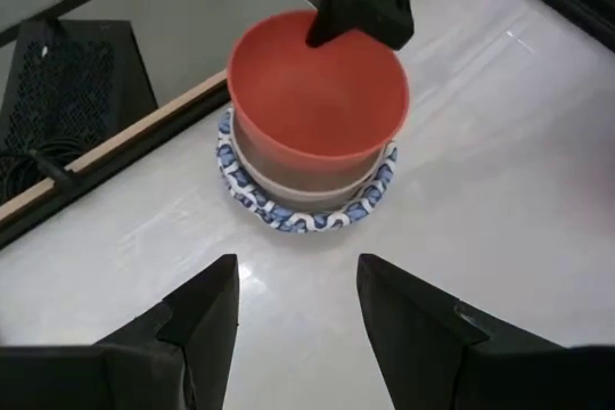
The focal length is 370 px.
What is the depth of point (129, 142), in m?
0.42
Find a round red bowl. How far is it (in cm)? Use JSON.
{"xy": [320, 97], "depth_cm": 35.5}
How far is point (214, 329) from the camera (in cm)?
7.6
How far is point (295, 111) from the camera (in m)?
0.35
